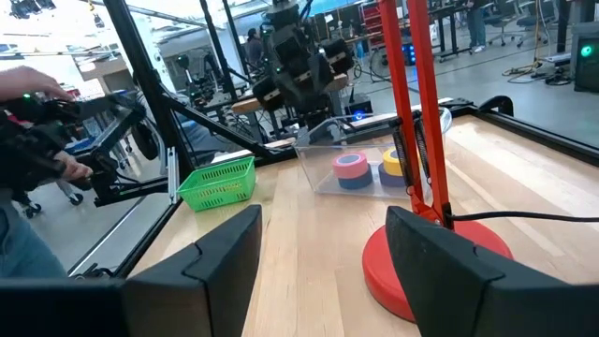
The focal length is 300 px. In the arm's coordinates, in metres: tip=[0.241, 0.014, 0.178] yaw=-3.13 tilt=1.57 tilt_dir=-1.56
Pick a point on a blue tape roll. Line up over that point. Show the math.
Blue tape roll: pixel (358, 183)
Going straight down, the gripper lands: below the image
Error right in the image ≈ 0.044 m
Error up in the image ≈ 0.359 m
Image right, in the arm's axes = (cos(yaw), sin(yaw)) = (cos(-3.13), sin(-3.13)) = (-1.000, -0.012)
Image up, in the arm's axes = (-sin(yaw), cos(yaw)) = (0.012, -1.000)
Move = error right · image right + error up · image up = 0.044 · (-1.000, -0.012) + 0.359 · (0.012, -1.000) = (-0.040, -0.360) m
New position = tip + move = (0.241, 0.014) + (-0.040, -0.360) = (0.201, -0.346) m
Length of the move = √((-0.040)² + (-0.360)²) = 0.362 m
Lined up before moving (within 0.02 m)? 0.362 ≥ 0.02, so no
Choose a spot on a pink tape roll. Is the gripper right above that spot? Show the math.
Pink tape roll: pixel (350, 163)
Going straight down, the gripper lands: below the image
Error right in the image ≈ 0.038 m
Error up in the image ≈ 0.354 m
Image right, in the arm's axes = (cos(yaw), sin(yaw)) = (cos(-3.13), sin(-3.13)) = (-1.000, -0.012)
Image up, in the arm's axes = (-sin(yaw), cos(yaw)) = (0.012, -1.000)
Move = error right · image right + error up · image up = 0.038 · (-1.000, -0.012) + 0.354 · (0.012, -1.000) = (-0.034, -0.354) m
New position = tip + move = (0.241, 0.014) + (-0.034, -0.354) = (0.207, -0.340) m
Length of the move = √((-0.034)² + (-0.354)²) = 0.356 m
Lined up (within 0.02 m)? 0.356 ≥ 0.02, so no
